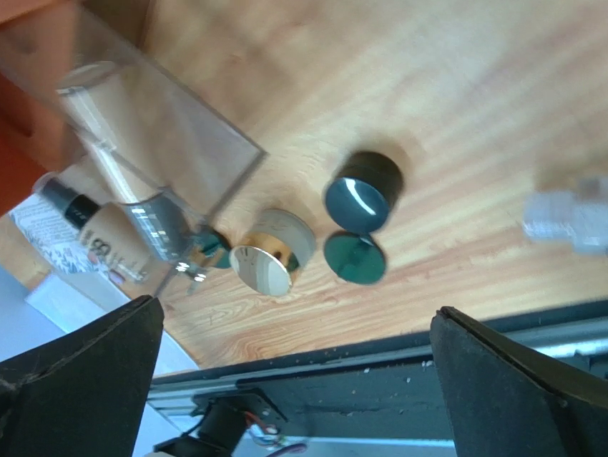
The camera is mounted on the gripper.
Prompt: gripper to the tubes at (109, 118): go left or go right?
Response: Easy: left.

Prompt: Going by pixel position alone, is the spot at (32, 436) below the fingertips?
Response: Yes.

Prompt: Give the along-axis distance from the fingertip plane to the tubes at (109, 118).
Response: It's 4.4 inches.

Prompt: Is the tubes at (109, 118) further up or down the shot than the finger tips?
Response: In the shot, the tubes at (109, 118) appears further up.

